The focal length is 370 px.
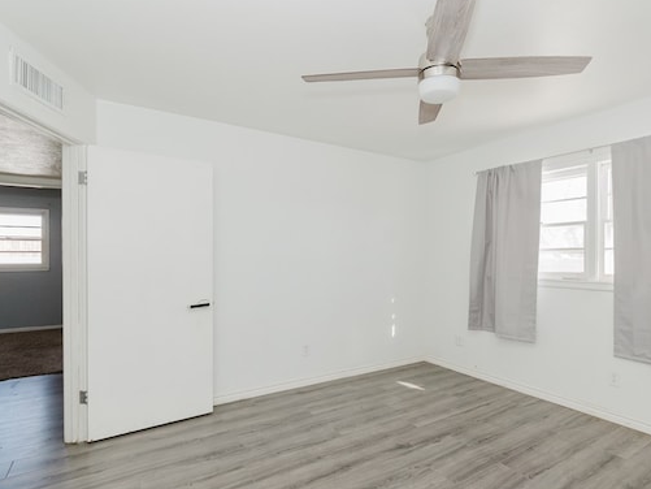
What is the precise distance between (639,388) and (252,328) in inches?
131

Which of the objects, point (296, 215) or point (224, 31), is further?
point (296, 215)

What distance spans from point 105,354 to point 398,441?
2251 millimetres

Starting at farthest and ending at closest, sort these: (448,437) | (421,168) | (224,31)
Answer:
(421,168) > (448,437) > (224,31)

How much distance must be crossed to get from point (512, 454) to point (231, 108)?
3.38 meters

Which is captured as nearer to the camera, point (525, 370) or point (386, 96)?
point (386, 96)

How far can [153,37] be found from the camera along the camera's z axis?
2.19 meters

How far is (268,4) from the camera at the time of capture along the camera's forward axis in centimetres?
186

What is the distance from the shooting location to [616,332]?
2793mm

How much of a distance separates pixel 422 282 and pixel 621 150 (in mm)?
2529

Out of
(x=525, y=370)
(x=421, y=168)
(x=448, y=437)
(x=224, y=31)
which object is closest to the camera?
(x=224, y=31)

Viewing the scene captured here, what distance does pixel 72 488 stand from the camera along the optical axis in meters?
2.20

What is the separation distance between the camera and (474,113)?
309 cm

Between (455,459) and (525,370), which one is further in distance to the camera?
(525,370)

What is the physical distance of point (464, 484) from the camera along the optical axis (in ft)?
6.82

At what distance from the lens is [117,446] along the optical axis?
8.80 feet

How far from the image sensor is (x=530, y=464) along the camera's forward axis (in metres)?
2.25

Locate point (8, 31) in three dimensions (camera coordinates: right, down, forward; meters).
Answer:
(-1.68, -1.13, 2.14)

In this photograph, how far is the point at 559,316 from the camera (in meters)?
3.22

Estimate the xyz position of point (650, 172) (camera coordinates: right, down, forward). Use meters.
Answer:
(2.48, -0.55, 2.63)

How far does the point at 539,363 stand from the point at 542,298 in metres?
0.63

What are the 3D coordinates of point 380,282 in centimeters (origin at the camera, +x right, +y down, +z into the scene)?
(67, 47, 438)

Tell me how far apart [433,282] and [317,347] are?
1.73 meters
